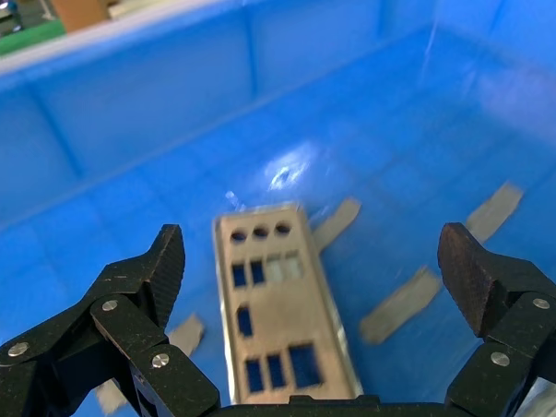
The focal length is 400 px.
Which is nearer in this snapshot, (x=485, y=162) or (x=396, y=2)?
(x=485, y=162)

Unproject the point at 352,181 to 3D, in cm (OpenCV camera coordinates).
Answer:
(4.8, -1.8, 25.9)

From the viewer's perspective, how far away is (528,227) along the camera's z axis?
22.4cm

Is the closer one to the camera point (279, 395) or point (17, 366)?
point (17, 366)

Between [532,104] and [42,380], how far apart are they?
330 mm

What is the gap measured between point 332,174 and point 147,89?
0.425ft

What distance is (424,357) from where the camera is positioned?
0.18 meters

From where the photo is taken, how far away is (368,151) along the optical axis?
0.907 ft

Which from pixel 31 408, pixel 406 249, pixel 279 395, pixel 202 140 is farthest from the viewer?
pixel 202 140

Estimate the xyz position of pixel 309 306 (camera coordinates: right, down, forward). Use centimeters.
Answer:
(1.5, 4.6, 18.6)

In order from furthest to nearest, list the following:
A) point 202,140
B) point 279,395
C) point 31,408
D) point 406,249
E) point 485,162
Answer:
1. point 202,140
2. point 485,162
3. point 406,249
4. point 279,395
5. point 31,408

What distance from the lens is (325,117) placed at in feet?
1.00

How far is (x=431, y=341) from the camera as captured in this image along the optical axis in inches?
7.13

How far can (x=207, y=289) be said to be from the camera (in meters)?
0.21

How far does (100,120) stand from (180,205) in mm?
71

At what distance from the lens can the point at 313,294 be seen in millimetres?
190

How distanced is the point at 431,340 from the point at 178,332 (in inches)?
4.73

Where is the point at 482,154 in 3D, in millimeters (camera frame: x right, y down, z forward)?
(137, -36, 266)

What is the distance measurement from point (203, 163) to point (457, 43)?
247 mm

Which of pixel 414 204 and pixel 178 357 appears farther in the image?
pixel 414 204

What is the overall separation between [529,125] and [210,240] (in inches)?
9.13

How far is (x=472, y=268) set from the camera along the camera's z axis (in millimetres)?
130

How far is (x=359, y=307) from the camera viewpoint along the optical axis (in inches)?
7.77
